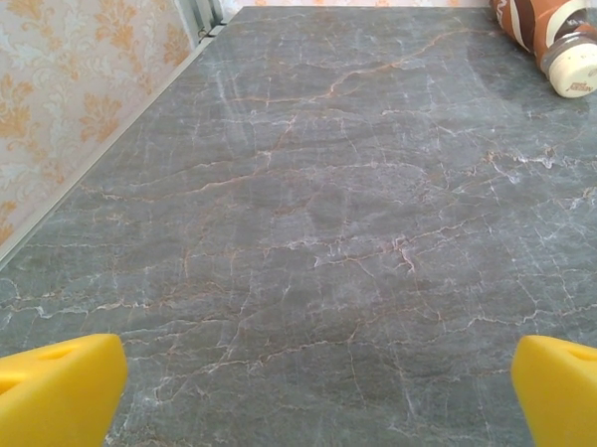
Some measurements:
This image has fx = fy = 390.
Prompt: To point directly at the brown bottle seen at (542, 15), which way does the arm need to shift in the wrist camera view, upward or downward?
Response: Up

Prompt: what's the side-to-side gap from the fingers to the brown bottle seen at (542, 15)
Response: Right by 0.158 meters

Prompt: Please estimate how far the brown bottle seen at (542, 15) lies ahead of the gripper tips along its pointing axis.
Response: Around 0.241 meters

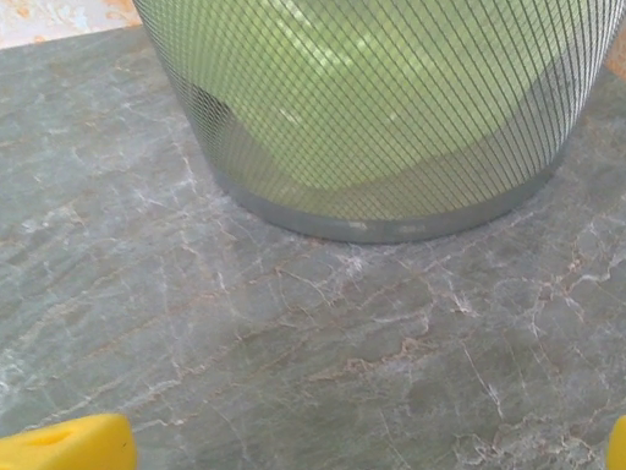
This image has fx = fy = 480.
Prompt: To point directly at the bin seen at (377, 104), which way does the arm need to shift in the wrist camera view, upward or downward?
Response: Up

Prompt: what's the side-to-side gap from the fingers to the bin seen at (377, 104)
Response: Right by 0.002 meters

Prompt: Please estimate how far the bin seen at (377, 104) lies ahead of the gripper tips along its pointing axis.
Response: Around 0.096 meters

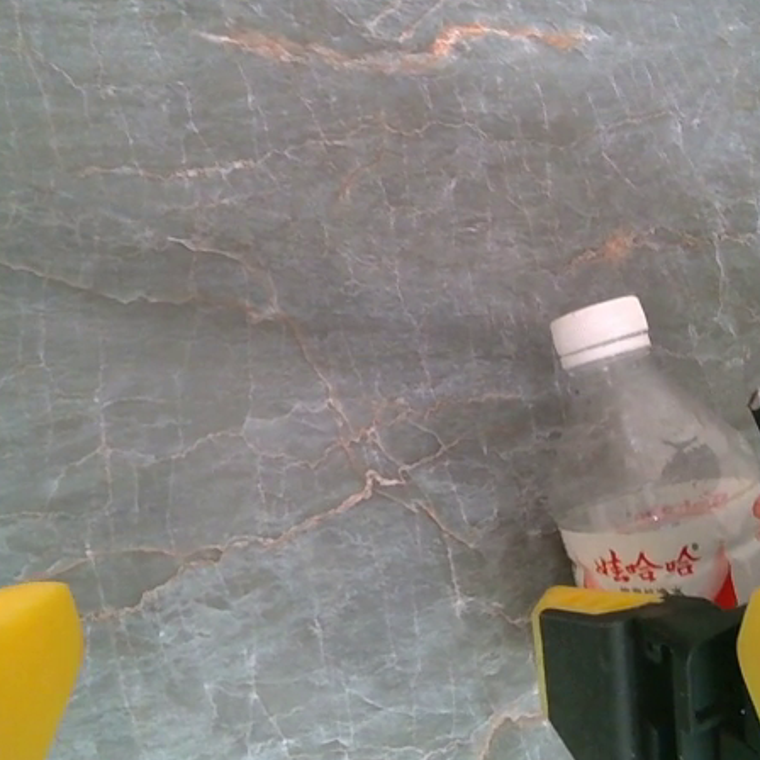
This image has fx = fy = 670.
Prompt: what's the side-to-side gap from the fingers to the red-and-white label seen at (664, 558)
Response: Right by 0.077 meters

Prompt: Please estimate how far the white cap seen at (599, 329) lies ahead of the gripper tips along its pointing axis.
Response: Around 0.139 meters

